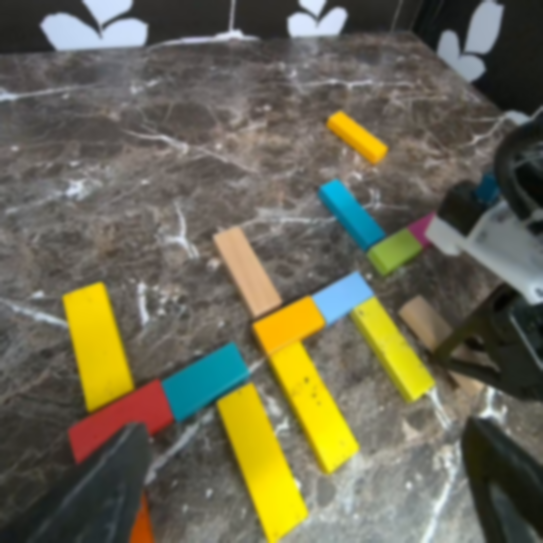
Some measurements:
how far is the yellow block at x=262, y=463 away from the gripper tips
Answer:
The yellow block at x=262, y=463 is located 16.0cm from the end effector's fingertips.
